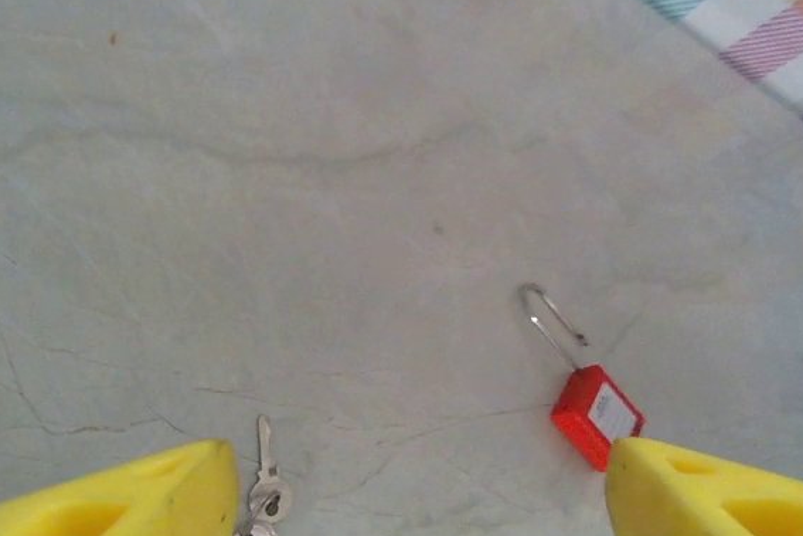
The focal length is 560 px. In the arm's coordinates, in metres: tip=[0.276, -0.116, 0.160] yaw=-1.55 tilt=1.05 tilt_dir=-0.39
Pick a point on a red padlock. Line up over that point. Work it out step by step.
Red padlock: pixel (595, 416)
Going straight down, the gripper lands at: (193, 505)
Error right in the image ≈ 0.196 m
Error up in the image ≈ 0.047 m
Image right, in the arm's axes = (cos(yaw), sin(yaw)) = (cos(-1.55), sin(-1.55)) = (0.021, -1.000)
Image up, in the arm's axes = (-sin(yaw), cos(yaw)) = (1.000, 0.021)
Move = error right * image right + error up * image up = 0.196 * (0.021, -1.000) + 0.047 * (1.000, 0.021) = (0.051, -0.195) m
Goal = tip + move = (0.276, -0.116) + (0.051, -0.195) = (0.327, -0.311) m
Distance to move = sqrt(0.051^2 + (-0.195)^2) = 0.202 m
Lined up before moving (within 0.02 m)? 0.202 >= 0.02, so no
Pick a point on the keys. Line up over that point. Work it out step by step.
Keys: pixel (262, 525)
Going straight down, the gripper lands at: (193, 505)
Error right in the image ≈ 0.025 m
Error up in the image ≈ -0.007 m
Image right, in the arm's axes = (cos(yaw), sin(yaw)) = (cos(-1.55), sin(-1.55)) = (0.021, -1.000)
Image up, in the arm's axes = (-sin(yaw), cos(yaw)) = (1.000, 0.021)
Move = error right * image right + error up * image up = 0.025 * (0.021, -1.000) + (-0.007) * (1.000, 0.021) = (-0.006, -0.025) m
Goal = tip + move = (0.276, -0.116) + (-0.006, -0.025) = (0.270, -0.141) m
Distance to move = sqrt((-0.006)^2 + (-0.025)^2) = 0.026 m
Lined up before moving (within 0.02 m)? 0.026 >= 0.02, so no
